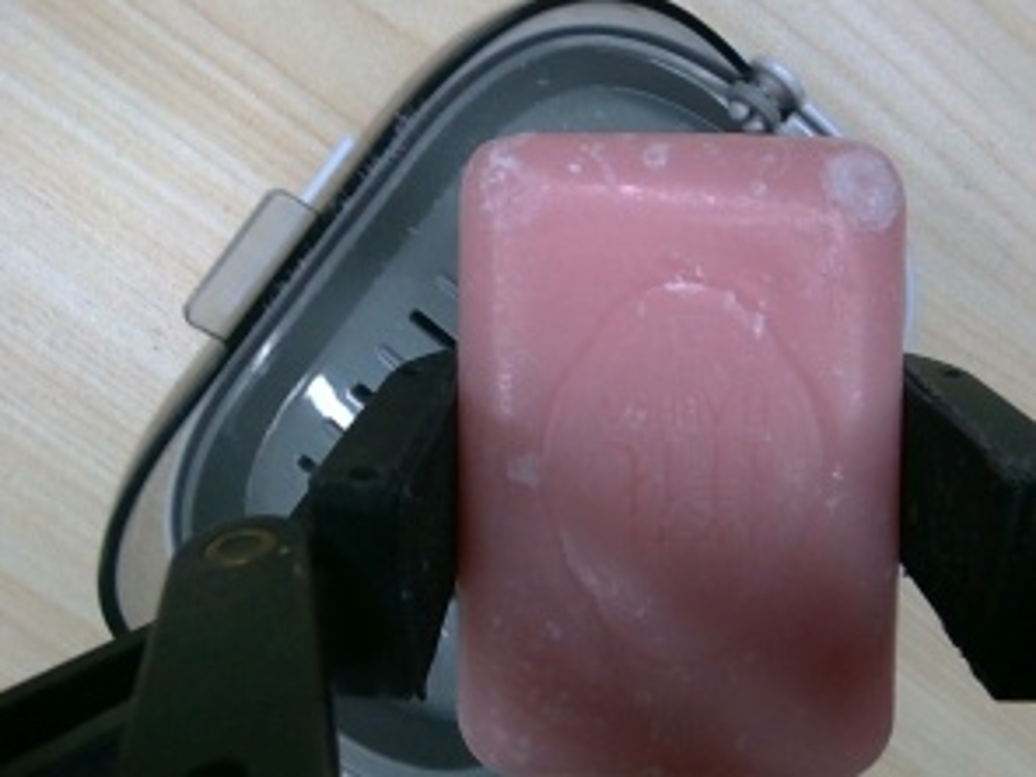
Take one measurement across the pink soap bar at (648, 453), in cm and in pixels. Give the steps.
True size ≈ 4.9 cm
Opposite edges: (463, 453), (897, 453)
Apparent size = 897 − 463 = 434 px
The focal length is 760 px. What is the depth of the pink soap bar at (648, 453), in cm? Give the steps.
Depth = focal length × true size / apparent size = 760 × 4.9 / 434 = 8.6 cm
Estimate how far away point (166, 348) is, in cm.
15.9
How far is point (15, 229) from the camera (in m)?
0.155
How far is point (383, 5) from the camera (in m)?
0.154
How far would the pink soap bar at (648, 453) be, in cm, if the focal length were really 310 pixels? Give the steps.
Depth = focal length × true size / apparent size = 310 × 4.9 / 434 = 3.5 cm
